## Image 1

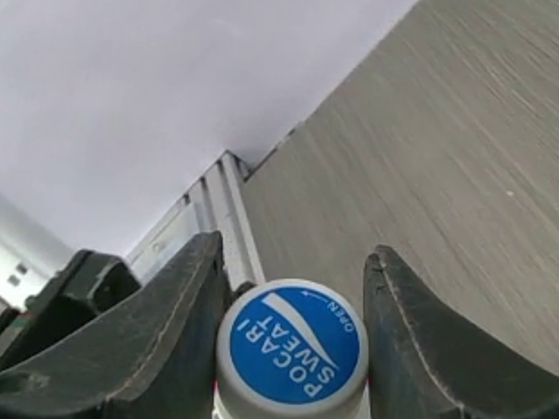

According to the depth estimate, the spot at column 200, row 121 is 78.2 cm from the camera.
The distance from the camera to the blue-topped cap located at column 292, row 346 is 13.3 cm.
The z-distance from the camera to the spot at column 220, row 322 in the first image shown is 13.5 cm.
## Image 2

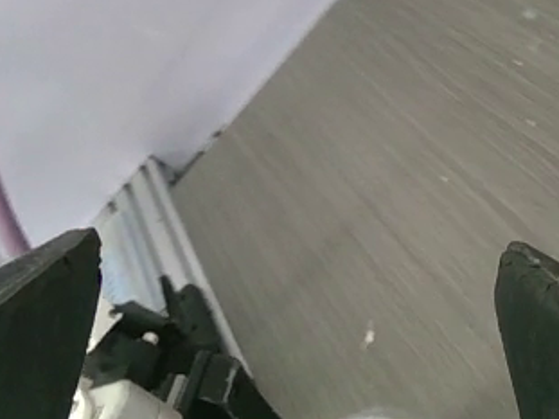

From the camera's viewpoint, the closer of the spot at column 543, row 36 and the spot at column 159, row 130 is the spot at column 543, row 36.
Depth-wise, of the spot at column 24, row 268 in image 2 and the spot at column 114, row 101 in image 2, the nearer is the spot at column 24, row 268 in image 2.
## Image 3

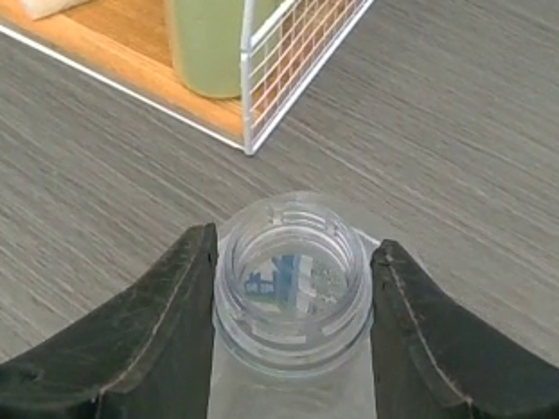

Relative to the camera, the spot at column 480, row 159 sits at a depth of 37.7 cm.
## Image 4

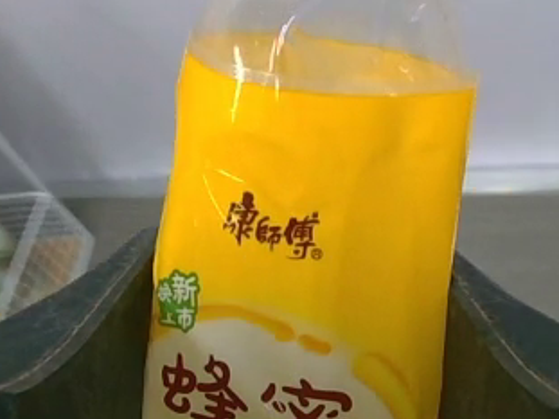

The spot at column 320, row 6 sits 10.4 cm from the camera.
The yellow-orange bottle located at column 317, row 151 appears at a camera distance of 10.2 cm.
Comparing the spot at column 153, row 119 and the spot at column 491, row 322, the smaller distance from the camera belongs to the spot at column 491, row 322.
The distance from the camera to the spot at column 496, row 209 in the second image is 47.0 cm.
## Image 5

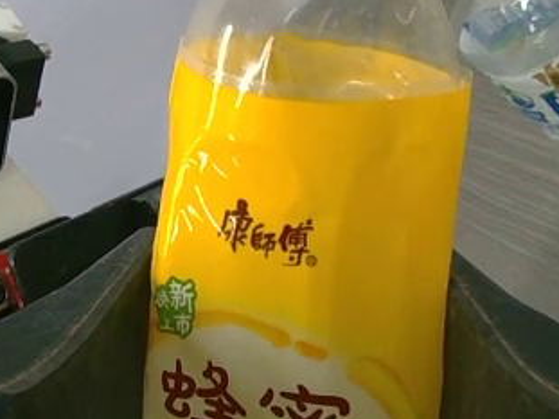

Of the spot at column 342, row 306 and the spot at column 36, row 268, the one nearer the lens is the spot at column 342, row 306.
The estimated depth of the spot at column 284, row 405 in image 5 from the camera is 10.6 cm.
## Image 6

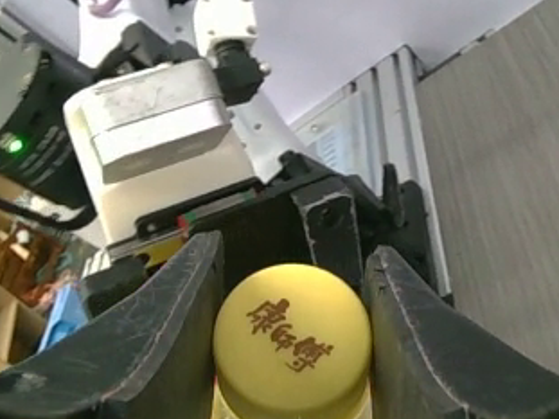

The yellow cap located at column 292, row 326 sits 12.4 cm from the camera.
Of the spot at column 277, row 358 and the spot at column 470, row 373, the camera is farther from the spot at column 277, row 358.
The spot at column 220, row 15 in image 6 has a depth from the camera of 23.5 cm.
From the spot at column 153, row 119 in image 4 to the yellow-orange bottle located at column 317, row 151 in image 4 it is 58.0 cm.
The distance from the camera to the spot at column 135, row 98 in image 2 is 76.3 cm.
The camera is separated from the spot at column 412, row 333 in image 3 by 9.3 cm.
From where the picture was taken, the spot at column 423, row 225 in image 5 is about 10.7 cm away.
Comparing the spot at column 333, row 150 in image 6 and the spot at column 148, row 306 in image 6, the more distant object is the spot at column 333, row 150 in image 6.
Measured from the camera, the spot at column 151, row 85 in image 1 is 74.6 cm away.
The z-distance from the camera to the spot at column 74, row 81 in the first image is 72.8 cm.
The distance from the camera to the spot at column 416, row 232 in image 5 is 10.6 cm.
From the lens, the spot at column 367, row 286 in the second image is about 52.0 cm away.
